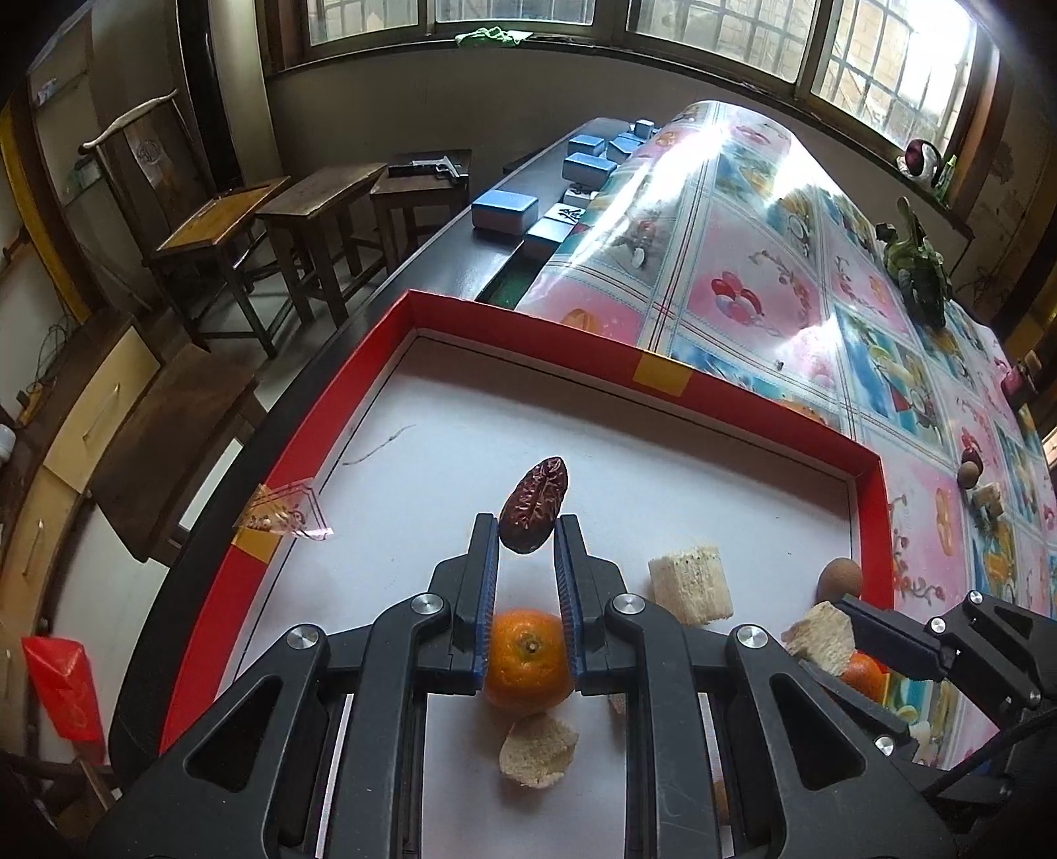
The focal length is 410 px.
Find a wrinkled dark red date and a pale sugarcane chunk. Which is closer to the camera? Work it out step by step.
Wrinkled dark red date: pixel (534, 505), depth ≈ 11.9 cm
Pale sugarcane chunk: pixel (539, 750), depth ≈ 9.5 cm
Comparison: 9.5 < 11.9
Answer: pale sugarcane chunk
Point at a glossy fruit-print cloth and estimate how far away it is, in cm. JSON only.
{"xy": [793, 278], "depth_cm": 26.5}
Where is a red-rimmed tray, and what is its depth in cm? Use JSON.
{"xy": [660, 376], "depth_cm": 17.5}
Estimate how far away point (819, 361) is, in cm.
23.4
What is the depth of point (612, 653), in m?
0.069
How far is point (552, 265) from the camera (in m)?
0.229
